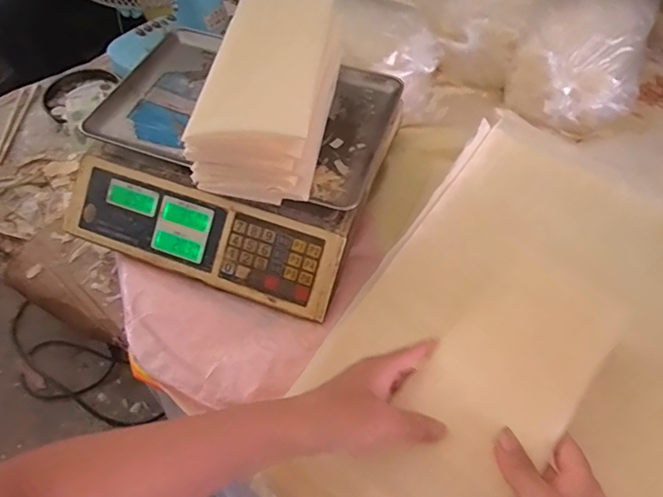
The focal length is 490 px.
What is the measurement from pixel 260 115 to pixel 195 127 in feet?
0.21

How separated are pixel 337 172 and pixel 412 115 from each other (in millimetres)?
246

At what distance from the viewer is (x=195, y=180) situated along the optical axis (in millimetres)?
514

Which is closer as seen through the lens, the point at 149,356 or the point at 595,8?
the point at 149,356

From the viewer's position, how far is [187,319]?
0.55m

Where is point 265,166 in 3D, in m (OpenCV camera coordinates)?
(-0.064, -0.080, 0.476)

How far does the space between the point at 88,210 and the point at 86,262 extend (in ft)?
0.34

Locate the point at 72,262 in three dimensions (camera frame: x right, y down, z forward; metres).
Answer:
(-0.350, 0.018, 0.661)

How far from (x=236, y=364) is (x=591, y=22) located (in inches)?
25.26

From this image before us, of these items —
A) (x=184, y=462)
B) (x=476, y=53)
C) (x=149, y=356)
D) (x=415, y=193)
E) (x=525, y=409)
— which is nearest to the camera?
(x=184, y=462)

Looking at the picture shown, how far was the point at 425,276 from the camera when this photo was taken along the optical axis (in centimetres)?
51.4

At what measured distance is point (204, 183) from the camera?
20.33 inches

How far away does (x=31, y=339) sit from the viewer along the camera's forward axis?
111.7 centimetres

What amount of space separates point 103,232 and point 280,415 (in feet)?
1.18

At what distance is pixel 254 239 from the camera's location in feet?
1.81

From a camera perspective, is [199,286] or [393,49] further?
[393,49]

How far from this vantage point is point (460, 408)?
1.293 feet

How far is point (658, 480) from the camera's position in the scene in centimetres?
40.3

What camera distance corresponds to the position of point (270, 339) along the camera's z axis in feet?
1.77

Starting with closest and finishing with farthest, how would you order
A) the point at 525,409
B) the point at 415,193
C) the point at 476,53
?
the point at 525,409
the point at 415,193
the point at 476,53

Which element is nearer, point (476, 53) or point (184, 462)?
point (184, 462)

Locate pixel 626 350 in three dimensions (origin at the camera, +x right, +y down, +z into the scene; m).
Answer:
(0.256, 0.088, 0.443)

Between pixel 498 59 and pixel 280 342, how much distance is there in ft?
1.74
